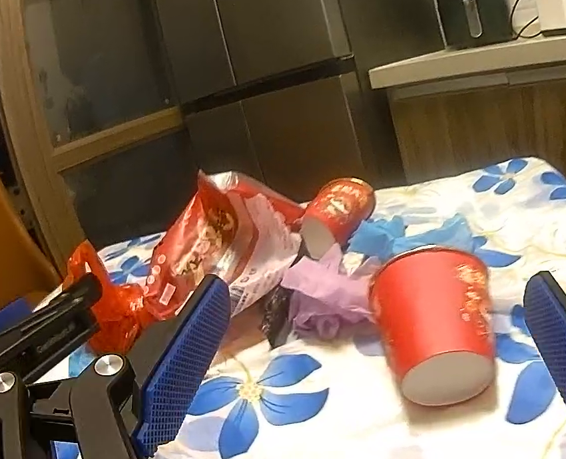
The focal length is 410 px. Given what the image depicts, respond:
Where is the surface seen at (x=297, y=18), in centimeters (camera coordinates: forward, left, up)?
(89.7, -1.9, 50.1)

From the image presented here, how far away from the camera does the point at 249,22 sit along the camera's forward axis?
998mm

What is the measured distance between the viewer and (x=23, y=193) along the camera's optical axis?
1.108m

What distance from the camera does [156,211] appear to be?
1.449m

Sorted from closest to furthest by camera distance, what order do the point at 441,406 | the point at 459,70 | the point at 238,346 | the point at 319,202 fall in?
1. the point at 441,406
2. the point at 238,346
3. the point at 319,202
4. the point at 459,70

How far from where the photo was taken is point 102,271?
0.946 feet

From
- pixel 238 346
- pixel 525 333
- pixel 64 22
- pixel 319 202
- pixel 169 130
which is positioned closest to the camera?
pixel 525 333

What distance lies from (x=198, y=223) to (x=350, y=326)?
16.0 cm

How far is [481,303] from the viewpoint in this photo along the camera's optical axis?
0.696 feet

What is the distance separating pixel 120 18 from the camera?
4.169 ft

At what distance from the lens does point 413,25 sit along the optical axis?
1.131 metres

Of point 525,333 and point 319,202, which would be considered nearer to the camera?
point 525,333

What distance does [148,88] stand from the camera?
139.4 centimetres

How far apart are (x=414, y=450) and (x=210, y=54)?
1196 millimetres

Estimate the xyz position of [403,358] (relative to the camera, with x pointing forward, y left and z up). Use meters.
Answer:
(0.202, -0.059, -0.069)

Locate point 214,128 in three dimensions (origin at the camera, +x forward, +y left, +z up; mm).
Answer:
(1294, 229, 316)

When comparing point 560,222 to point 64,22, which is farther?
point 64,22

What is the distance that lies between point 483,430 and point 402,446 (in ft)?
0.145

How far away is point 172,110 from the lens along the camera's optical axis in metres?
1.425

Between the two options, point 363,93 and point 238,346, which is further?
point 363,93

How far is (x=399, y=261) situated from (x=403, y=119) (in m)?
0.826

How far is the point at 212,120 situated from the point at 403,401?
1189mm

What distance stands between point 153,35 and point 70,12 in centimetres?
35.1
